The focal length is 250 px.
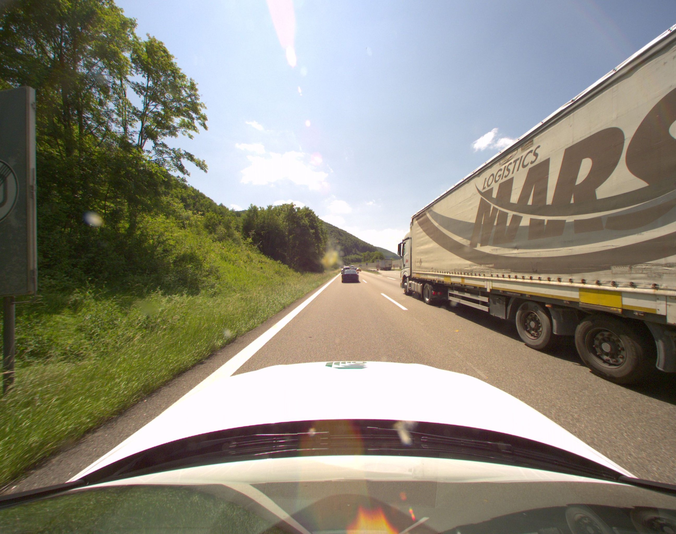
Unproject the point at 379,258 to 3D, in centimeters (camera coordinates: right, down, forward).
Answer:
(890, -177, 6189)

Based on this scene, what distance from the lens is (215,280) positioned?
12274 millimetres

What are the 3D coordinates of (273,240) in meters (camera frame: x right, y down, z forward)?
(-14.10, -4.98, 51.60)

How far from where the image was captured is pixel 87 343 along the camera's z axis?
4.66 meters

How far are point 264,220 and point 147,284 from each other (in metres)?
41.1

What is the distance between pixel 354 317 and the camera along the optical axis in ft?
26.1

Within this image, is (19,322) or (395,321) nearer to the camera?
(19,322)

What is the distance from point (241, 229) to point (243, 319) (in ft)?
144

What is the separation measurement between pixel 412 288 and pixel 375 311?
473 centimetres

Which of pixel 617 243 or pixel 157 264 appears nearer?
pixel 617 243

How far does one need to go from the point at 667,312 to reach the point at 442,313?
5.89m

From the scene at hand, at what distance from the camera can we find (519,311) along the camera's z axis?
5072mm

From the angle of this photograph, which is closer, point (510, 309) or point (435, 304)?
point (510, 309)

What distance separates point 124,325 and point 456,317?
9.02 meters

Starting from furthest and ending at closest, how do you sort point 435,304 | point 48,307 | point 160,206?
point 160,206 → point 435,304 → point 48,307

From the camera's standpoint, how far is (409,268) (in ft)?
44.0

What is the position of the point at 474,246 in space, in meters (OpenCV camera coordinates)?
(3.45, -0.49, 6.60)

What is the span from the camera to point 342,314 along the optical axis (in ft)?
27.8

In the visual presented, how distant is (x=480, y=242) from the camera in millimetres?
6329

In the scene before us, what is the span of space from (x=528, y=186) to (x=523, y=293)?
1.99m

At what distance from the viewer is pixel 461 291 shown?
8.05 meters

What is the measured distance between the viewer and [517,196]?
5002 mm

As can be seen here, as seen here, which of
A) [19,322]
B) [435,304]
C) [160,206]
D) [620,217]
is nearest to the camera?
[620,217]
